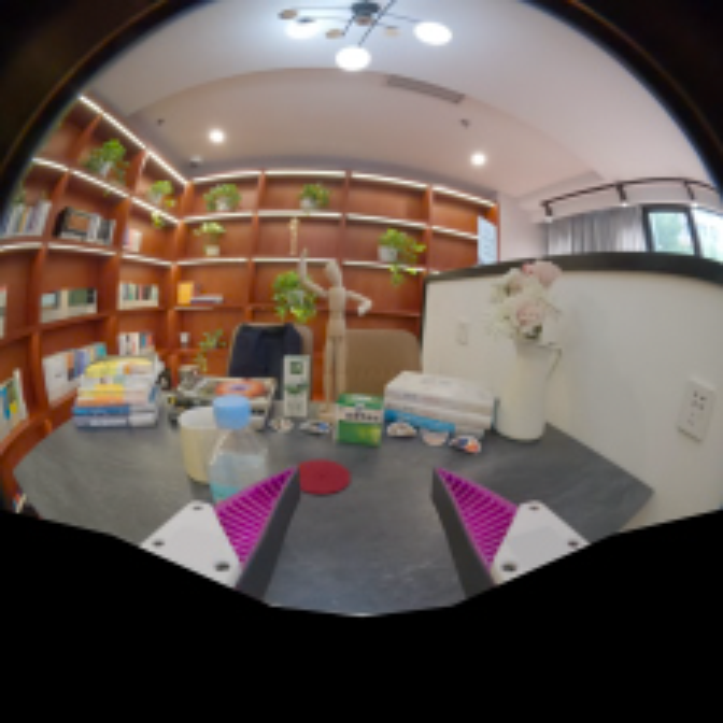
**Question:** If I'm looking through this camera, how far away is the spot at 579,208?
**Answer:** 161.9 cm

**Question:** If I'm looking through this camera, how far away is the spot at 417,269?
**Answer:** 243.3 cm

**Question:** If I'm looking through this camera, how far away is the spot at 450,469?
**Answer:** 41.9 cm

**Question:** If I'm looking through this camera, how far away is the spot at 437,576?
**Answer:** 20.9 cm

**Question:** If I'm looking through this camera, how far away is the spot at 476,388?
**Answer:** 60.9 cm

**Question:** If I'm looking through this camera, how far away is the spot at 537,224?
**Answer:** 236.9 cm

